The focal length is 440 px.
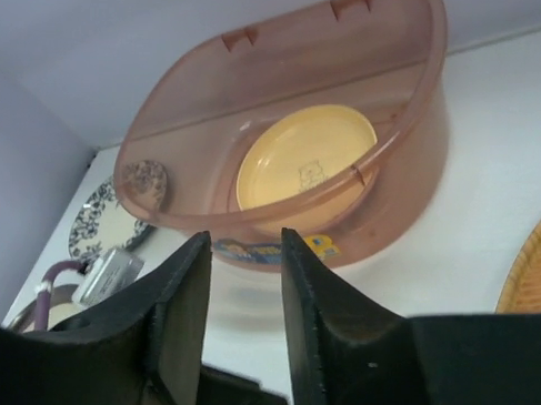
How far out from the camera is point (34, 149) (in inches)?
35.93

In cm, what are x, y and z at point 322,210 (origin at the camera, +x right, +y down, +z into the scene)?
(4.6, 0.7, 39.2)

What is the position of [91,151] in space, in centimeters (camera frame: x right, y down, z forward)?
(-42.8, -12.2, 103.5)

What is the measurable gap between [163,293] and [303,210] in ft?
0.920

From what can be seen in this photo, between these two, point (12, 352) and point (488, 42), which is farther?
point (488, 42)

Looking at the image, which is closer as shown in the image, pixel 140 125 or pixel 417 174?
pixel 417 174

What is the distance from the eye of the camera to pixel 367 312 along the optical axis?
0.267 feet

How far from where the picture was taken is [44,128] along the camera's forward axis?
0.938 metres

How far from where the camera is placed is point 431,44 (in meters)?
0.396

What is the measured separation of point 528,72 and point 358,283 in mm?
332

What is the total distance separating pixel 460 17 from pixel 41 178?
843mm

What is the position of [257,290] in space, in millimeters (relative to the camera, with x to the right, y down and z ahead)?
(-16, 104, 530)

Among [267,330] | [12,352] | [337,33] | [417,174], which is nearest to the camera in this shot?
[12,352]

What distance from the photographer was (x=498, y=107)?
51.8 cm

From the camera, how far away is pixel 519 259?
36.2cm

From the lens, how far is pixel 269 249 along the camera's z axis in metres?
0.453

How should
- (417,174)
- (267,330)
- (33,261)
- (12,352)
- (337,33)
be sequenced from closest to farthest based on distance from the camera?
(12,352)
(417,174)
(267,330)
(337,33)
(33,261)

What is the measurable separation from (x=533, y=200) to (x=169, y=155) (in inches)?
18.03

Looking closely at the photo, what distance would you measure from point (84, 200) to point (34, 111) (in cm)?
23.8

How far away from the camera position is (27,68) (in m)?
0.851

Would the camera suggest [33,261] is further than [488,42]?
Yes

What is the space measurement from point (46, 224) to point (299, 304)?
3.147 ft

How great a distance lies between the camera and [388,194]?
16.76 inches
